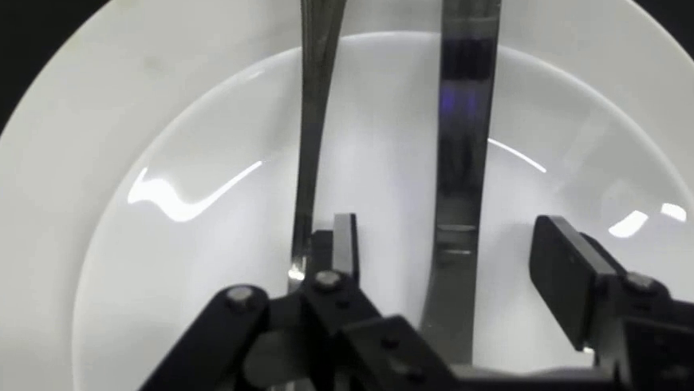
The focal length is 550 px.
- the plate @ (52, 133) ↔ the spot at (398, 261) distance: 111 mm.
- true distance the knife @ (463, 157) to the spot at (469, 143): 4 mm.
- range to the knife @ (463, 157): 158 mm.
